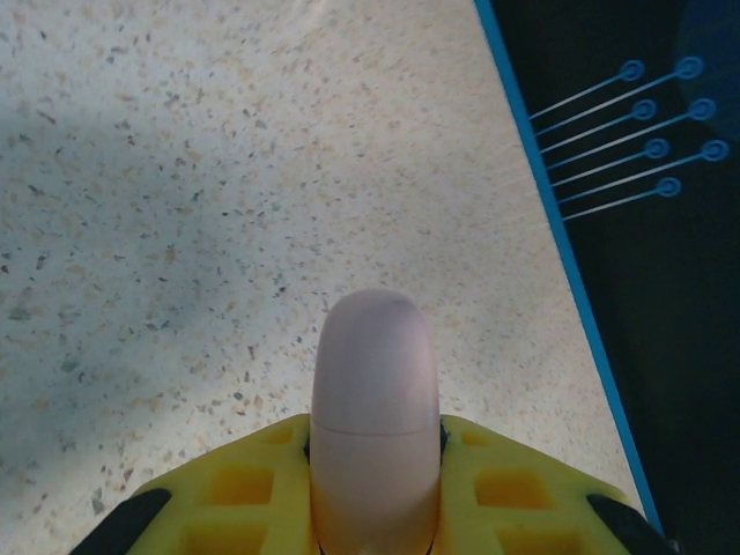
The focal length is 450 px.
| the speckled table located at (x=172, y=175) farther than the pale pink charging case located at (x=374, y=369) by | 8 centimetres |
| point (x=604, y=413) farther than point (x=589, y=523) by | 34 centimetres |
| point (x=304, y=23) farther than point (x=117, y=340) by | 9 centimetres |
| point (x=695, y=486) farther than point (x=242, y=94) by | 27 centimetres |
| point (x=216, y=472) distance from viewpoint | 7 centimetres |
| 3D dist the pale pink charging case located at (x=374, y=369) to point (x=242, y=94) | 15 centimetres |
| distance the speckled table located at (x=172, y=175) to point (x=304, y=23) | 12 centimetres |
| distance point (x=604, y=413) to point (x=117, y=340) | 41 centimetres |
